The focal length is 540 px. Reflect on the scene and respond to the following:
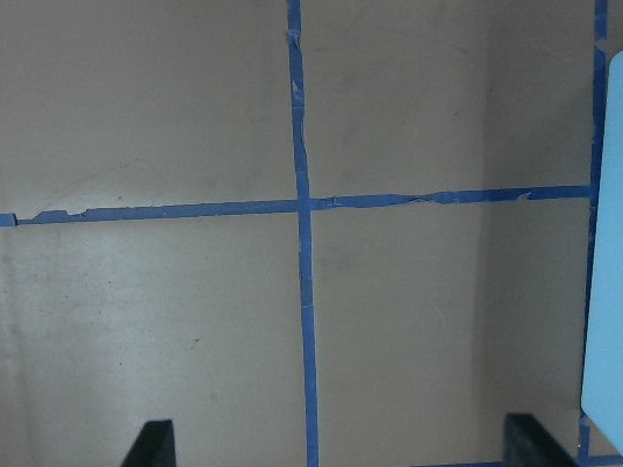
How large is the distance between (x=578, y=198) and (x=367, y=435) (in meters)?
0.267

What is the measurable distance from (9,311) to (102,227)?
107 mm

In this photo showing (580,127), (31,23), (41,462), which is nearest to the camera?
(31,23)

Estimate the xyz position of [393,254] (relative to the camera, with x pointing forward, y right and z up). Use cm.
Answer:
(44.5, 6.7, -1.8)

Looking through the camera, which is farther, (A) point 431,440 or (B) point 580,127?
(A) point 431,440

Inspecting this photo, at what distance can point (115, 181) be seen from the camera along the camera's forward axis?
425mm

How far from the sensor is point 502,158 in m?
0.435

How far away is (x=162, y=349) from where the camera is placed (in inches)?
17.74

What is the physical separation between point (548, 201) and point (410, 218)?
113mm

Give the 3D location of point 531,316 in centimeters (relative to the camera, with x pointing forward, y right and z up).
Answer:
(45.8, 18.6, -7.0)

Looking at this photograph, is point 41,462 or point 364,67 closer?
point 364,67

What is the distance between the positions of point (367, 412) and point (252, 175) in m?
0.226

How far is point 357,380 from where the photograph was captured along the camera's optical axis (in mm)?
462

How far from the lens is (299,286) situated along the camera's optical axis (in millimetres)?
446

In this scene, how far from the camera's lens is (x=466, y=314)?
17.93 inches

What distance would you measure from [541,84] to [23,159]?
413mm

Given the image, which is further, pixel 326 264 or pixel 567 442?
pixel 567 442

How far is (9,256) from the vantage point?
432 mm

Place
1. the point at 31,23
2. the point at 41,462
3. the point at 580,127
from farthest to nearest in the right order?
the point at 41,462
the point at 580,127
the point at 31,23

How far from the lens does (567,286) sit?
45.4cm

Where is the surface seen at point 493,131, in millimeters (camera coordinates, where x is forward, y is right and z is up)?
(431, 145, 81)

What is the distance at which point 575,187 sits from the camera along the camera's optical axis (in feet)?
1.446
